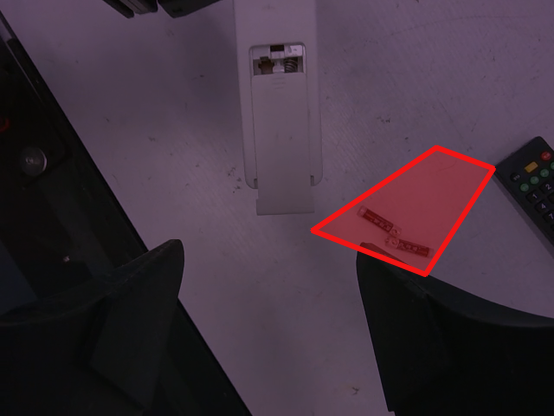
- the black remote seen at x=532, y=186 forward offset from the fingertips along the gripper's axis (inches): 4.6
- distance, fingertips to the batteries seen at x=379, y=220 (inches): 7.5
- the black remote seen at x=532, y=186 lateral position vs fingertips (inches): 8.8 right
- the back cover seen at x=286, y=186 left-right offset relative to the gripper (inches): 0.3 right
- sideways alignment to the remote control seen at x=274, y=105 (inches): 0.1 right
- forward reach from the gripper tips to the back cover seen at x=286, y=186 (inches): 0.9
